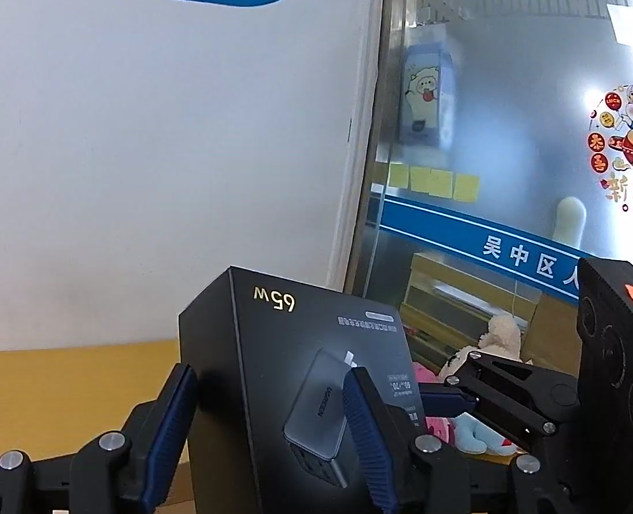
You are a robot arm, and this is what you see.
> What depth does the camera see point [315, 426] at? (in centimeters)
Depth: 10.5 centimeters.
> is point [517, 182] closer than 100 centimeters to the camera
True or false?
True
> Less than 30 centimeters between the lens and point [79, 210]? True or false?
False
> How far back from the lens is point [364, 7]? (in centimeters)
Approximately 93.1 centimeters.
> From point [79, 210], how far is point [99, 469]? (in centimeters)
It's about 77.4 centimeters.
> I want to know how far point [514, 104] is from the camera. (in centimeters)
It's about 75.1 centimeters away.
> quick q: point [237, 457] under 4 centimeters from the cam? True or false?
False
